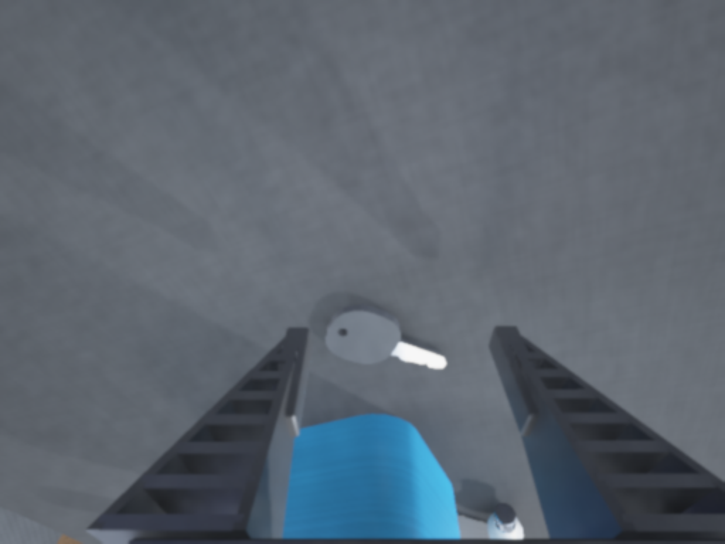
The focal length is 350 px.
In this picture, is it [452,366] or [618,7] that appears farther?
[452,366]

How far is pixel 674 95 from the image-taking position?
0.082m

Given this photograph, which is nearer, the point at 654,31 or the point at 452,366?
the point at 654,31

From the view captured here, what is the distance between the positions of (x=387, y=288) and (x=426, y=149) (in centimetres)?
4.7

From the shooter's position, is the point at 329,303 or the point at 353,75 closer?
the point at 353,75

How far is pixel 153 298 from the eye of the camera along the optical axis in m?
0.125

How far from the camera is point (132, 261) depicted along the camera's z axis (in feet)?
0.380

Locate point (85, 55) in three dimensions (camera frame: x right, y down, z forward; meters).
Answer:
(-0.064, -0.050, 0.081)

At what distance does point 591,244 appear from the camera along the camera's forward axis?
10.6 cm

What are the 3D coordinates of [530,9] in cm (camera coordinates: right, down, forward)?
(3.5, -5.5, 7.4)

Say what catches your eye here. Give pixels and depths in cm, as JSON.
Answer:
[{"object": "key", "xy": [374, 337], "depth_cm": 12.8}, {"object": "bulb", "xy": [504, 523], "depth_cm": 19.6}, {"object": "bin", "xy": [367, 483], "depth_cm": 13.9}]

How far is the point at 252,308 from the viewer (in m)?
0.126

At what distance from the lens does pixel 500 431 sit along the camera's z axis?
6.62 inches

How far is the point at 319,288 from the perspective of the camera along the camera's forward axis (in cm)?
12.0

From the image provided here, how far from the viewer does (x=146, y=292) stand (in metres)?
0.124

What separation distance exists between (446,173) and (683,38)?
0.056m

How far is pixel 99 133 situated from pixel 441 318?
0.116 m

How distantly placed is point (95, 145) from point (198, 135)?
0.029m
